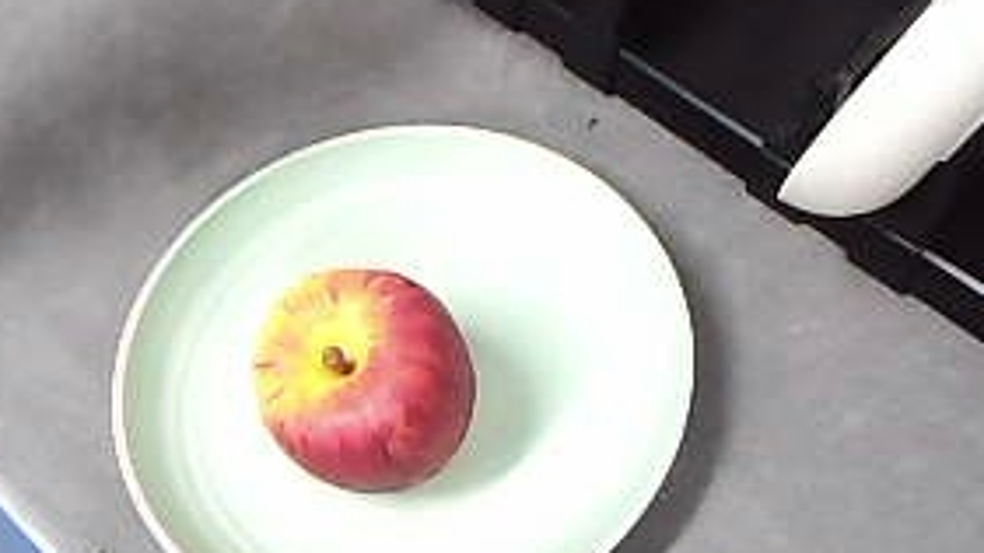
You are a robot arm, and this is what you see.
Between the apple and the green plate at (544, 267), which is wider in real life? the green plate
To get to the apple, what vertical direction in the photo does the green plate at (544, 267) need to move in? down
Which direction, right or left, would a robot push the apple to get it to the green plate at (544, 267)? right
